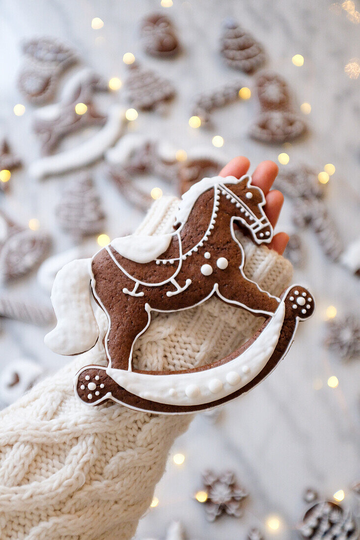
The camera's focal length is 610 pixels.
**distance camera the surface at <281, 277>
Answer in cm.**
Roughly 38.4 cm from the viewpoint.

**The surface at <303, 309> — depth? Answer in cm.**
I'd estimate 35.7 cm.

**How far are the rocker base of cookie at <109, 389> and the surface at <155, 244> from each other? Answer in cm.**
It's about 8.8 cm.

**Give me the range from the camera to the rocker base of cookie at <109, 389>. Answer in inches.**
Around 13.5 in.

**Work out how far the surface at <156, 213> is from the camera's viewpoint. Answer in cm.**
The camera is 39.9 cm from the surface at <156, 213>.

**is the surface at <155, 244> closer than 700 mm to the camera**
Yes.

